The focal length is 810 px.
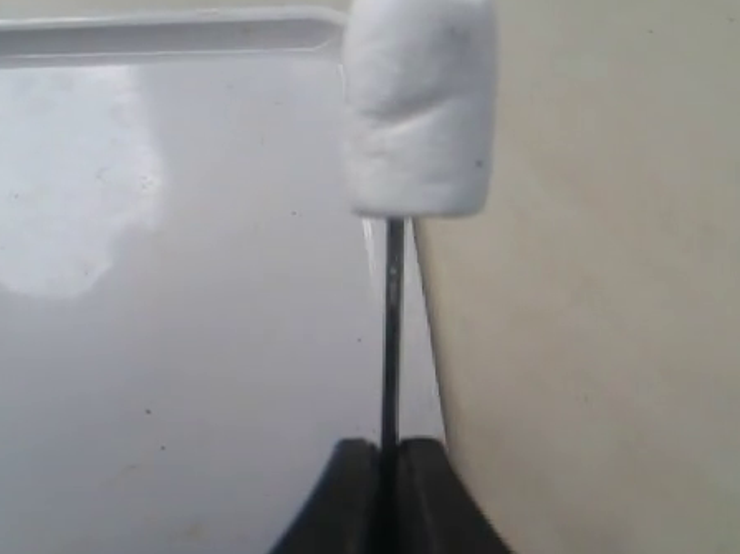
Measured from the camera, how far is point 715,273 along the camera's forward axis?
0.34 metres

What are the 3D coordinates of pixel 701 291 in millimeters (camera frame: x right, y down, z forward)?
(138, 6, 338)

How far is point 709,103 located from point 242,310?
0.23 metres

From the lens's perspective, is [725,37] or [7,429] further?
[725,37]

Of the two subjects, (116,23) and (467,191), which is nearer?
(467,191)

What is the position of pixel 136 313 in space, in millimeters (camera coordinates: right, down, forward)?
(-85, 13, 302)

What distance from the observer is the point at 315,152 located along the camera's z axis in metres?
0.33

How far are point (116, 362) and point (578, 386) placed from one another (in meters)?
0.17

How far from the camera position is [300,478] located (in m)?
0.29

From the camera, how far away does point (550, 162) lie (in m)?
0.35

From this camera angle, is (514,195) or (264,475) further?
(514,195)

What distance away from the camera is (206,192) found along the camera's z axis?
1.045ft

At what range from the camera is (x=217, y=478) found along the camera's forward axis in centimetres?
29.0

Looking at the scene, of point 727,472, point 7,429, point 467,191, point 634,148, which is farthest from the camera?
point 634,148

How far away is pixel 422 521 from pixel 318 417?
210 millimetres

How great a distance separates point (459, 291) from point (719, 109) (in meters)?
0.15

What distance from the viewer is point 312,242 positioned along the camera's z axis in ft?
1.04

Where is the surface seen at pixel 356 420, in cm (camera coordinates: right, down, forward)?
(-0.5, 5.3, 30.0)

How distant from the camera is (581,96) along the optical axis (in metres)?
0.36

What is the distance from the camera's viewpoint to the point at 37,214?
30.9 cm

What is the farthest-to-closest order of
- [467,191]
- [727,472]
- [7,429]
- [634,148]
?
[634,148], [727,472], [7,429], [467,191]

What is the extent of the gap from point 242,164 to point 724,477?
22.4 cm

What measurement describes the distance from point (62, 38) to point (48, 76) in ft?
0.05
